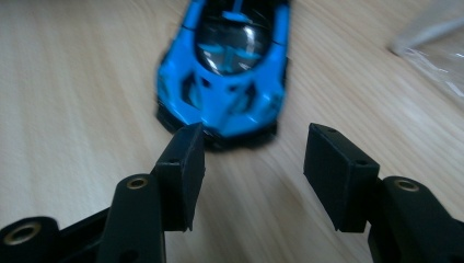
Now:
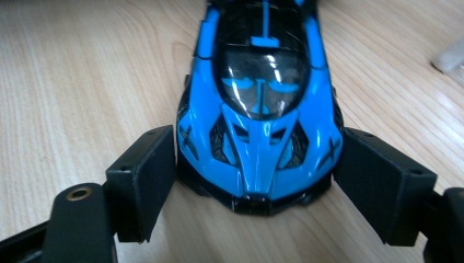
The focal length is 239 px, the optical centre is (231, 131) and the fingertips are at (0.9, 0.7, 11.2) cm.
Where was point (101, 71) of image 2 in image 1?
[105, 44]
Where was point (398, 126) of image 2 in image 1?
[353, 95]
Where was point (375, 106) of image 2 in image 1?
[336, 79]
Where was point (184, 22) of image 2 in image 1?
[178, 7]
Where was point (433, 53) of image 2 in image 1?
[392, 40]
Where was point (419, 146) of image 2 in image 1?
[369, 111]
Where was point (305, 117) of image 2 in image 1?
[260, 78]
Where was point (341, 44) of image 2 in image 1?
[314, 30]
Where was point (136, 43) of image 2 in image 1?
[136, 23]
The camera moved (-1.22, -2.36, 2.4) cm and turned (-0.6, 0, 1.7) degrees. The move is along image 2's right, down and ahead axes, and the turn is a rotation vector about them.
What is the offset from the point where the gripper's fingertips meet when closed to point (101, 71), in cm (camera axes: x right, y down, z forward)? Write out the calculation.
In image 1: (105, 44)
Lens distortion: small
With the camera's turn undone = (105, 44) rotated by (0.6, 0, -1.7) degrees = (102, 45)
Parallax in y = 45 − 71 = -26 px
Pixels from centre = 45 − 131 = -86 px
Depth = (focal length × move down − pixels from centre × move ahead) ÷ parallax = (239 × (-2.36) − (-86) × 2.4) ÷ (-26) = (-564.04 − (-206.4)) ÷ (-26) = -357.64 ÷ (-26) = 13.8 cm
Right of the camera = (x − centre x) × depth ÷ focal length = (101 − 231) × 13.8 ÷ 239 = -7.5 cm
Down from the camera = (y − centre y) × depth ÷ focal length = (71 − 131) × 13.8 ÷ 239 = -3.5 cm
Offset = (right, down, depth) − fingertips = (-7.5, -3.5, 13.8) − (0.9, 0.7, 11.2) = (-8.4, -4.2, 2.6) cm
If I closed now, would that point be between the fingertips? no
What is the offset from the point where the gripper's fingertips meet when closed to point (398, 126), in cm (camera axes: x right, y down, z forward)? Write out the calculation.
In image 1: (353, 95)
Lens distortion: small
With the camera's turn undone = (353, 95) rotated by (0.6, 0, -1.7) degrees = (352, 89)
Parallax in x = 352 − 398 = -46 px
Pixels from centre = 352 − 231 = 121 px
Depth = (focal length × move right − pixels from centre × move ahead) ÷ parallax = (239 × (-1.22) − 121 × 2.4) ÷ (-46) = (-291.58 − 290.4) ÷ (-46) = -581.98 ÷ (-46) = 12.7 cm
Right of the camera = (x − centre x) × depth ÷ focal length = (398 − 231) × 12.7 ÷ 239 = 8.9 cm
Down from the camera = (y − centre y) × depth ÷ focal length = (126 − 131) × 12.7 ÷ 239 = -0.3 cm
Offset = (right, down, depth) − fingertips = (8.9, -0.3, 12.7) − (0.9, 0.7, 11.2) = (8.0, -1.0, 1.5) cm
If I closed now, would that point be between the fingertips? no
